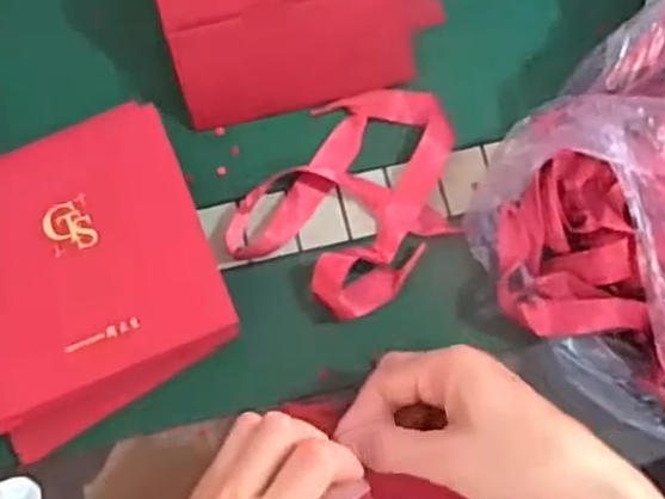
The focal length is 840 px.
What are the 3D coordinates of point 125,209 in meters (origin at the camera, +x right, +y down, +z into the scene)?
(-0.118, -0.023, 0.472)

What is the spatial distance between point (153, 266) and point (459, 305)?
0.184m

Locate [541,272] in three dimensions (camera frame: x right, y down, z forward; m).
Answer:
(0.119, 0.012, 0.494)

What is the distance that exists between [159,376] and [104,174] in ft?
0.398

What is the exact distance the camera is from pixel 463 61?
0.533m

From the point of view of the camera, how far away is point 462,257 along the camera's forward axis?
511 mm

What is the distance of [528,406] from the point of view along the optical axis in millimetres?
387

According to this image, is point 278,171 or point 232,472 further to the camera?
point 278,171

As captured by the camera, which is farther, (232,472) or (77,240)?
(77,240)

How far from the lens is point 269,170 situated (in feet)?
1.700

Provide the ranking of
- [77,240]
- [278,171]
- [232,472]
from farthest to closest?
[278,171] > [77,240] > [232,472]

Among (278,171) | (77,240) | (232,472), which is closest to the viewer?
(232,472)

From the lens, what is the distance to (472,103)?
1.721ft

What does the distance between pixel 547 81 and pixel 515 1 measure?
63 mm

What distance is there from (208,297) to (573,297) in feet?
0.675

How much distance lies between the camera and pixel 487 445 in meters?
0.394

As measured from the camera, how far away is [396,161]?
0.516m

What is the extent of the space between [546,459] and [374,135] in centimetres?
22.2

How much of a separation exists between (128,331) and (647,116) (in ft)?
0.954

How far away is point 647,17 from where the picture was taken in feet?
1.477

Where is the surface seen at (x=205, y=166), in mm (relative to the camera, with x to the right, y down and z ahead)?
(-79, -52, 515)

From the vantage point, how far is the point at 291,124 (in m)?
0.523
